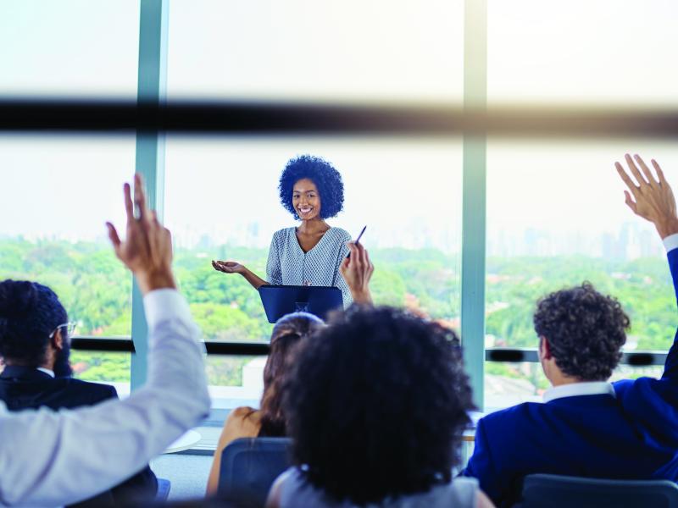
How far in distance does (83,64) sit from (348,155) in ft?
6.19

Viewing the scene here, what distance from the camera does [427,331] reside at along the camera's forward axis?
1039 mm

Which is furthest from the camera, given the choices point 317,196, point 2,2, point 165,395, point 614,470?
point 2,2

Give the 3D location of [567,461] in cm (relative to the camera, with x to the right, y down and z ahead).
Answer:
(54, 49, 158)

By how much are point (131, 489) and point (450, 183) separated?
288cm

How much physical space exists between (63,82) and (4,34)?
55 centimetres

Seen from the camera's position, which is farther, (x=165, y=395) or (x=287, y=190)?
(x=287, y=190)

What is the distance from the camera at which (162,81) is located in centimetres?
435

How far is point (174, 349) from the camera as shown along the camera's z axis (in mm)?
902

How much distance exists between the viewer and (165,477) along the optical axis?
13.0ft

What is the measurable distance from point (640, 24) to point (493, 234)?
1585 mm

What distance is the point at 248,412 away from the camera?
5.77 ft

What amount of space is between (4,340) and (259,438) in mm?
706

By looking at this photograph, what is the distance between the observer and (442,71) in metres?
4.20

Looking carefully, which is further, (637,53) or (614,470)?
(637,53)

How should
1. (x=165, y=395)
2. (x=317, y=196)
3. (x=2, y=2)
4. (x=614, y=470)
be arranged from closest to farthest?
(x=165, y=395) < (x=614, y=470) < (x=317, y=196) < (x=2, y=2)

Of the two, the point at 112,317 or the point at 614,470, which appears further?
the point at 112,317

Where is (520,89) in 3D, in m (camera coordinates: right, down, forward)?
(1.14, -1.04, 4.18)

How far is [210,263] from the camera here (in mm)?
4410

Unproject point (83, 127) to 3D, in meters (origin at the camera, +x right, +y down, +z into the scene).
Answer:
(-1.72, -0.85, 4.46)

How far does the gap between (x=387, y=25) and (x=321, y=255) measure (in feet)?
5.24

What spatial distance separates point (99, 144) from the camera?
4.46 m

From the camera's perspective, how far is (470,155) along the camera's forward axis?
412 centimetres
